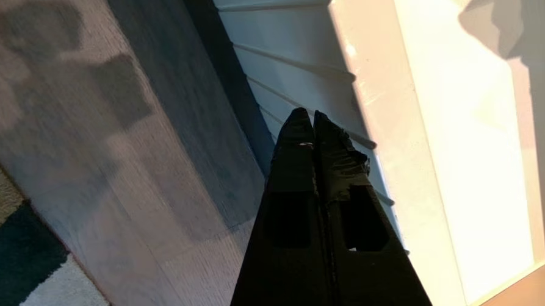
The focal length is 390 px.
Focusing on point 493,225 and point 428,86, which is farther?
point 493,225

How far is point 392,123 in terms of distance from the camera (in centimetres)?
11.3

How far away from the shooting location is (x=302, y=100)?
0.153 m

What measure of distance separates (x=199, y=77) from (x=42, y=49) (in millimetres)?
178

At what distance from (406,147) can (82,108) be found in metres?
0.443

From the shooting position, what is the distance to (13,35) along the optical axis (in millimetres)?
424

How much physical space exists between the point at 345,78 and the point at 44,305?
568mm

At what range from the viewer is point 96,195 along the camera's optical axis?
50.2cm

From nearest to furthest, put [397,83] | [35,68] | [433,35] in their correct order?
1. [397,83]
2. [433,35]
3. [35,68]

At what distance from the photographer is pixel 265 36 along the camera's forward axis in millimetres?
158

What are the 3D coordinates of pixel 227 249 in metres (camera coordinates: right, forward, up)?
(-0.067, 0.588, -0.143)

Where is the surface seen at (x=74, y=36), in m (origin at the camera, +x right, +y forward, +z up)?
(-0.225, 0.443, 0.132)

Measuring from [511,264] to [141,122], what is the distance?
0.428 meters

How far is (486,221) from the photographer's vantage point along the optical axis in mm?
320

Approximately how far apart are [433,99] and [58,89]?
1.330 feet

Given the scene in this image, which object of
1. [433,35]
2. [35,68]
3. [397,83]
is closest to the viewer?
[397,83]

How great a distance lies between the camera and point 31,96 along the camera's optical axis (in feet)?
1.463

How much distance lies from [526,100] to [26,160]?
0.515 m

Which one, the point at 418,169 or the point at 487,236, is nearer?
the point at 418,169

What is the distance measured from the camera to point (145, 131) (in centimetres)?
49.8

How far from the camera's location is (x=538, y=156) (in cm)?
31.5

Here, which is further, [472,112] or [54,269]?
[54,269]

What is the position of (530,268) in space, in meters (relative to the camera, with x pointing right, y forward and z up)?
(0.236, 0.356, -0.106)
